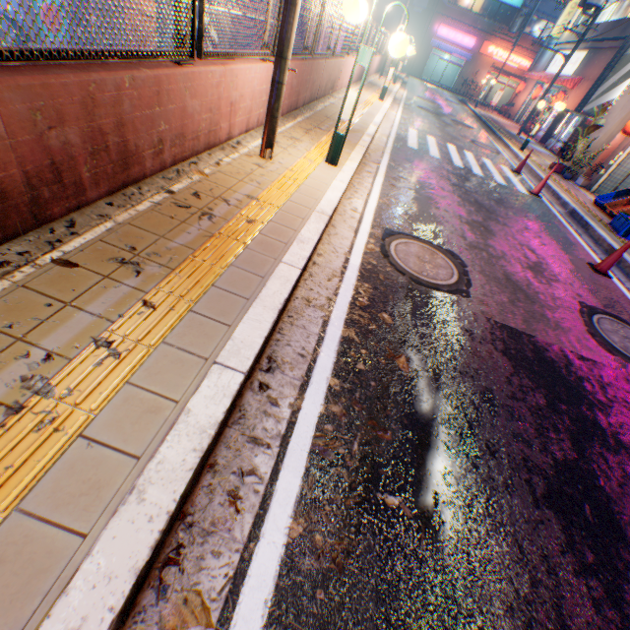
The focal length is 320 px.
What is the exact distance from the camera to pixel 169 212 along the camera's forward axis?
3.20 m

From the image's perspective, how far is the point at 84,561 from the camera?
1.28 meters

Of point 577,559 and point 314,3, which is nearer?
point 577,559

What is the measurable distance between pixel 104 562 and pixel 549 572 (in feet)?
8.26

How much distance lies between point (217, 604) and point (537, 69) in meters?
40.7

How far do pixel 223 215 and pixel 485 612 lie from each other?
149 inches

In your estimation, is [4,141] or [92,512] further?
[4,141]

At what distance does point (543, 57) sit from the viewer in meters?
27.8

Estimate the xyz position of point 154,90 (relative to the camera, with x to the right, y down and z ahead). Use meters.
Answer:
(-1.56, -2.17, 3.04)

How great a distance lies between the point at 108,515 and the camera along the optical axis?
4.61 feet

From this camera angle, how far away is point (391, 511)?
1971mm

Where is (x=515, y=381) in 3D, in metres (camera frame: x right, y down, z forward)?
(2.04, 0.68, 3.21)

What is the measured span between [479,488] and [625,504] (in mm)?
1364

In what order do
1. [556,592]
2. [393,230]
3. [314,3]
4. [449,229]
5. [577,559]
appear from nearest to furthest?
[556,592] → [577,559] → [393,230] → [449,229] → [314,3]

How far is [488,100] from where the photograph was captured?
4200 centimetres

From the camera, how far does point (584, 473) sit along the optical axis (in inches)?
103

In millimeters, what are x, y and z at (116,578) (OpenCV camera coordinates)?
(-803, 1066, 1275)

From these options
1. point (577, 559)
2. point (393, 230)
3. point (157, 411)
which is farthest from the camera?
point (393, 230)

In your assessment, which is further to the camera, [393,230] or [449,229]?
[449,229]

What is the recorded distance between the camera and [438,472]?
225 centimetres

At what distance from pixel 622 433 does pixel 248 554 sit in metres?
3.71

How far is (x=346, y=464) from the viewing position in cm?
210

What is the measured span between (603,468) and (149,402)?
12.1ft
